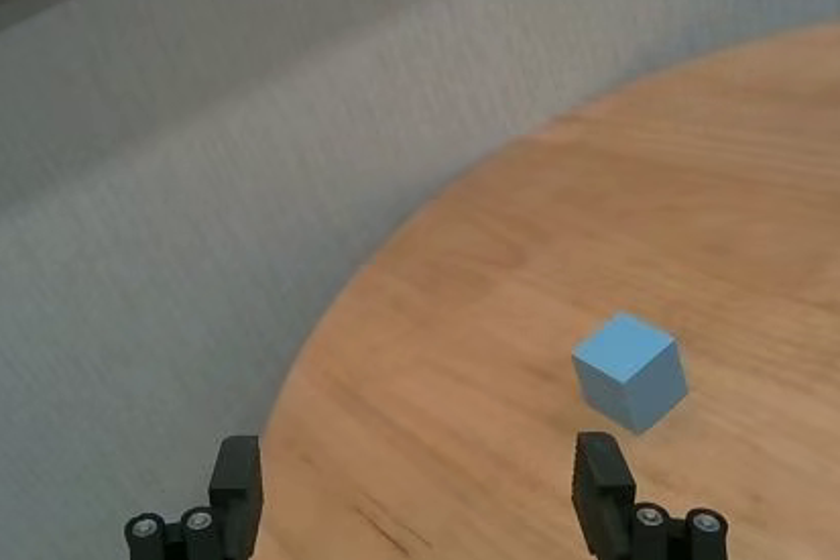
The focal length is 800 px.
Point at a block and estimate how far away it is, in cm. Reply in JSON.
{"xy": [627, 365], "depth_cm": 31.1}
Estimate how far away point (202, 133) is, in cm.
48.6
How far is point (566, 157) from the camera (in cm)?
51.8
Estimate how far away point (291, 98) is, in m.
0.498
